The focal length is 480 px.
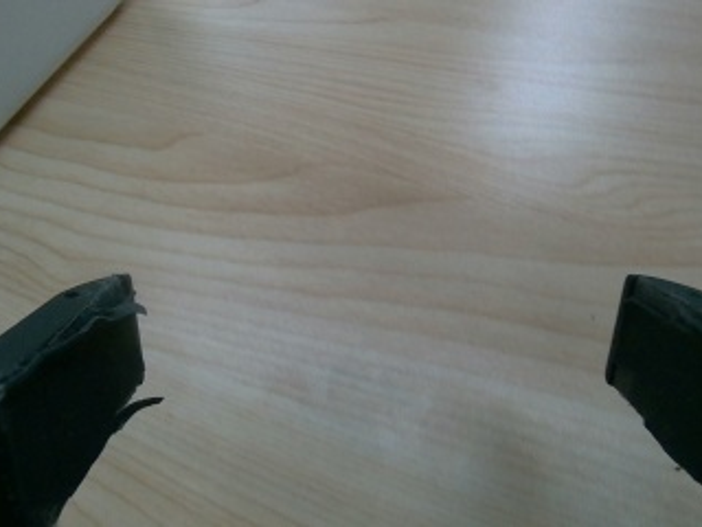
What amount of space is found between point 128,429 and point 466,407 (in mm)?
90

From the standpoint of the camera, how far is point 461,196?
0.540ft

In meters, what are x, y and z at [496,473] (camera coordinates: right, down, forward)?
(0.036, 0.052, 0.119)

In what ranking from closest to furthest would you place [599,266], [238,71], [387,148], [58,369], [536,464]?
[58,369] < [536,464] < [599,266] < [387,148] < [238,71]

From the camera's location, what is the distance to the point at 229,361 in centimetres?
13.5

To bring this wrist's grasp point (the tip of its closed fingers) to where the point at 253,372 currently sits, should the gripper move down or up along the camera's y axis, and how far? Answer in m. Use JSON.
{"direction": "down", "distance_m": 0.024}

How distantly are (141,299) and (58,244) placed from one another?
4.1cm

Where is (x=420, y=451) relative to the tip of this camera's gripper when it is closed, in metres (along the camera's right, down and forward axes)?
(0.013, 0.041, 0.009)

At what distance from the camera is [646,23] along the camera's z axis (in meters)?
0.214

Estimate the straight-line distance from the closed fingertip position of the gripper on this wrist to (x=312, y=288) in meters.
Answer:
0.038

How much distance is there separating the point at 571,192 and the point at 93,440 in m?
0.156

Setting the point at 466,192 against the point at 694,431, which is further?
the point at 466,192

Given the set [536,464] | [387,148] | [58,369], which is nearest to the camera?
[58,369]

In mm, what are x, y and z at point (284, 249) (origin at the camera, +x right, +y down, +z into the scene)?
(-22, -5, 155)

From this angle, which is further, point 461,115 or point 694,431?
point 461,115

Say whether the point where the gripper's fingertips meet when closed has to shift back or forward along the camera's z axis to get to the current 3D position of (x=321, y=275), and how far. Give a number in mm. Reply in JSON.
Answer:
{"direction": "forward", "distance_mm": 37}

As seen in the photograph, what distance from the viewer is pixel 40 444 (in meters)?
0.060

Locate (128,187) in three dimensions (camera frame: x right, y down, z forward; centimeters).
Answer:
(-8.2, -2.8, 17.1)

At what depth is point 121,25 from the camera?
8.92 inches

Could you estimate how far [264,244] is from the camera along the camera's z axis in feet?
0.512

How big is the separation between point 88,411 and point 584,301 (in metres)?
0.131

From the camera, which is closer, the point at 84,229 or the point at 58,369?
the point at 58,369

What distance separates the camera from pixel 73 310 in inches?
2.77

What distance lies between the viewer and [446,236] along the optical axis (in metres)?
0.156

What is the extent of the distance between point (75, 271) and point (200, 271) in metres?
0.042

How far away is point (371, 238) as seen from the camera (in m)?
0.156

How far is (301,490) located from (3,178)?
0.160 meters
